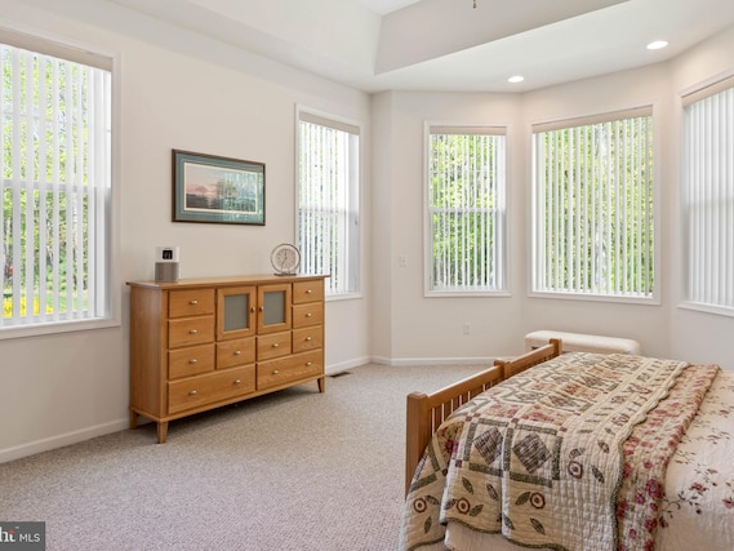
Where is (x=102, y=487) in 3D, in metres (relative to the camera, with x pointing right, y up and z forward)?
(-1.34, -1.07, 2.51)

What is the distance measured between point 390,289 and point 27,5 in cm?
364

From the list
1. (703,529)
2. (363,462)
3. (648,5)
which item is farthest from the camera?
(648,5)

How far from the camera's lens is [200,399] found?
3245 mm

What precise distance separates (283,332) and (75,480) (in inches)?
64.4

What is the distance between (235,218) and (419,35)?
2.29 meters

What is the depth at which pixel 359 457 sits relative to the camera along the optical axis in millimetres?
2875

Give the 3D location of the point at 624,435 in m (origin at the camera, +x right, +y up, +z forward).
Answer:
(0.78, -0.48, 1.49)

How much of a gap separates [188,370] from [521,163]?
393cm

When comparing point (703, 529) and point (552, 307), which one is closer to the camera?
point (703, 529)

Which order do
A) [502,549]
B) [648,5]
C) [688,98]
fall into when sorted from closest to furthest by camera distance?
1. [502,549]
2. [648,5]
3. [688,98]

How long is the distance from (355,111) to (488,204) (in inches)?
67.3

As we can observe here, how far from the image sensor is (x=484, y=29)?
3973 millimetres

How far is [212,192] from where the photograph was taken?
384 cm

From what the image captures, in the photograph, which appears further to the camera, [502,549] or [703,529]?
[502,549]

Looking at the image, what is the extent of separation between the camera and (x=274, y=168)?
14.2 feet

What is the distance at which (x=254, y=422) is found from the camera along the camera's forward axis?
345 cm

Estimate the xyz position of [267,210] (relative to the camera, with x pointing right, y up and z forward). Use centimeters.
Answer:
(-86, 56, 428)

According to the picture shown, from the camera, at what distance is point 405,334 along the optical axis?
5.23m

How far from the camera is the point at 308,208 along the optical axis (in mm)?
4721

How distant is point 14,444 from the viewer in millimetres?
2856

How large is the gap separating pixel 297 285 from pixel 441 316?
192 centimetres

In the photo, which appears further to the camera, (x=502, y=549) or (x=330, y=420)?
(x=330, y=420)
